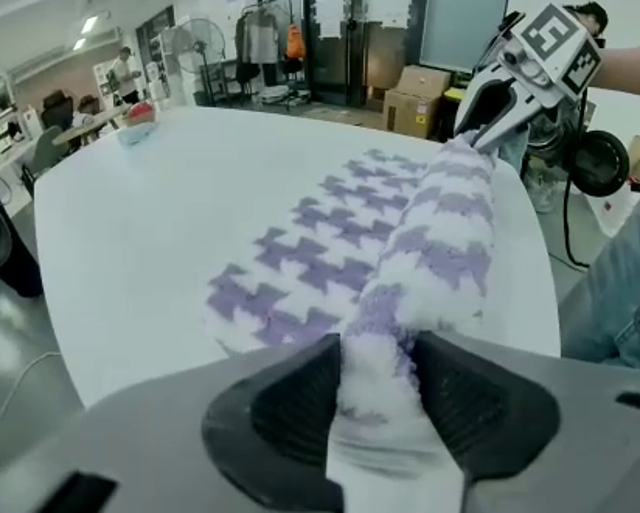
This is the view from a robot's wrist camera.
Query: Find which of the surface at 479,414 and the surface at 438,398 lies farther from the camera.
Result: surface at 438,398
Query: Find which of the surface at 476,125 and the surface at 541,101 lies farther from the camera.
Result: surface at 476,125
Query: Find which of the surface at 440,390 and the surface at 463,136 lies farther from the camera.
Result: surface at 463,136
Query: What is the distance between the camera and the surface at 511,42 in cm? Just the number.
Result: 14.8
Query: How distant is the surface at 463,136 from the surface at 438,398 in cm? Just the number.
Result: 30.2
